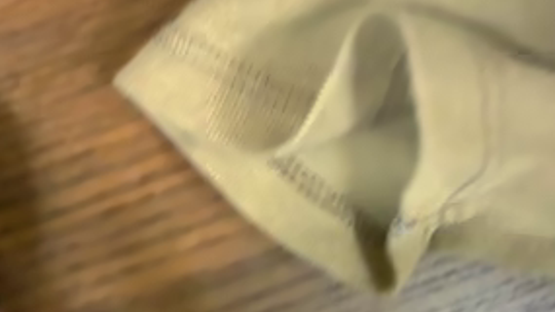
<question>Let me know the depth of the point at (x=92, y=266). Use a full sentence.</question>
<answer>From where the picture was taken, the point at (x=92, y=266) is about 10.9 cm away.</answer>
<question>What is the depth value of the point at (x=240, y=209)? Use a full sentence.</question>
<answer>The camera sees the point at (x=240, y=209) at a depth of 10.5 cm.</answer>
<question>From the camera, how far is the beige garment located at (x=501, y=96)? Use a full sentence.</question>
<answer>The estimated depth of the beige garment located at (x=501, y=96) from the camera is 9.0 cm.</answer>
